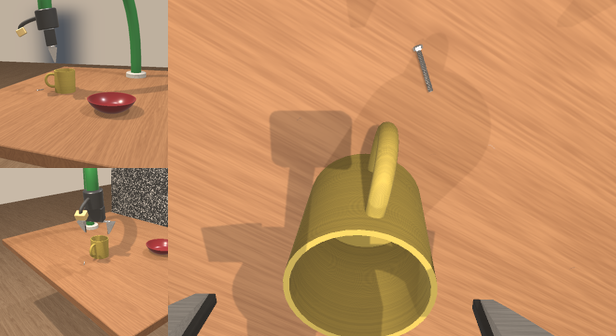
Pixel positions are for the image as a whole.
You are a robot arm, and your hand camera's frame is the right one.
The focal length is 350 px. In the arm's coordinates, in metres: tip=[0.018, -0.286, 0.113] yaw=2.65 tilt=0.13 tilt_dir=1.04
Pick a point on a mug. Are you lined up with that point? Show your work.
Mug: at (362, 266)
Spot straight below the gripper: (358, 161)
Offset right in the picture ≈ 0.003 m
Offset up in the picture ≈ -0.069 m
Picture right, in the arm's axes = (cos(yaw), sin(yaw)) = (cos(2.65), sin(2.65)) = (-0.882, 0.472)
Picture up, in the arm's axes = (-sin(yaw), cos(yaw)) = (-0.472, -0.882)
Move = offset right × picture right + offset up × picture up = 0.003 × (-0.882, 0.472) + (-0.069) × (-0.472, -0.882) = (0.030, 0.062) m
New position = tip + move = (0.018, -0.286) + (0.030, 0.062) = (0.048, -0.224) m
Length of the move = √(0.030² + 0.062²) = 0.069 m
Lined up (within 0.02 m)? 0.069 ≥ 0.02, so no
